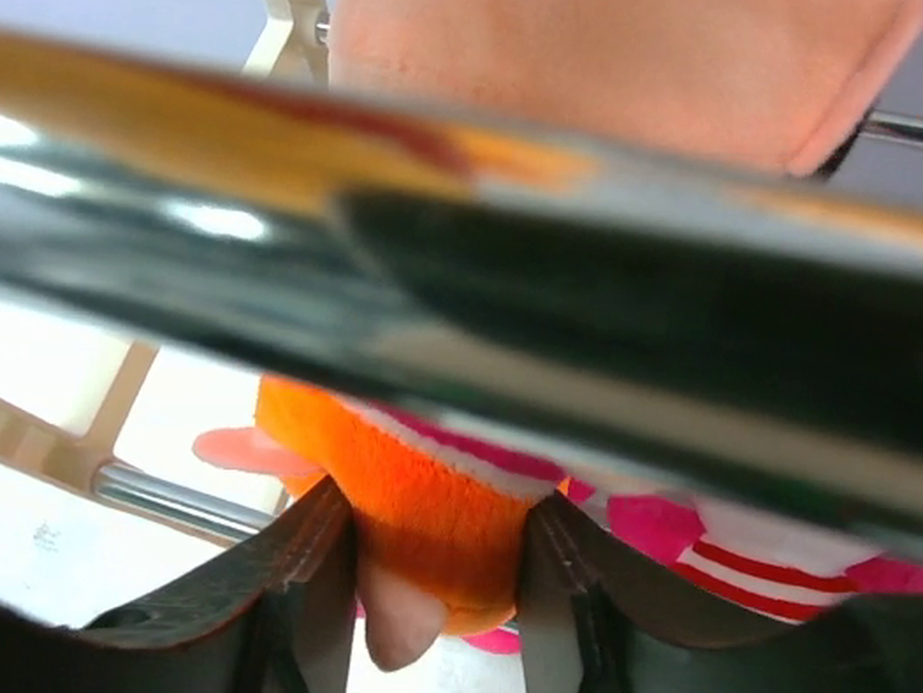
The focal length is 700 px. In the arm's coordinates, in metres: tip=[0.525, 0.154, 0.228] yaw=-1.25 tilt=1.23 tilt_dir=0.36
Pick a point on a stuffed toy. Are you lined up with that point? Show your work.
Stuffed toy: pixel (630, 69)
Spot straight below the gripper: (424, 480)
Error right in the image ≈ 0.036 m
Error up in the image ≈ 0.042 m
Image right, in the arm's axes = (cos(yaw), sin(yaw)) = (cos(-1.25), sin(-1.25)) = (0.315, -0.949)
Image up, in the arm's axes = (-sin(yaw), cos(yaw)) = (0.949, 0.315)
Move = error right × image right + error up × image up = 0.036 × (0.315, -0.949) + 0.042 × (0.949, 0.315) = (0.051, -0.021) m
New position = tip + move = (0.525, 0.154) + (0.051, -0.021) = (0.576, 0.133) m
Distance to move = √(0.051² + (-0.021)²) = 0.055 m
Lined up (within 0.02 m)? 0.055 ≥ 0.02, so no
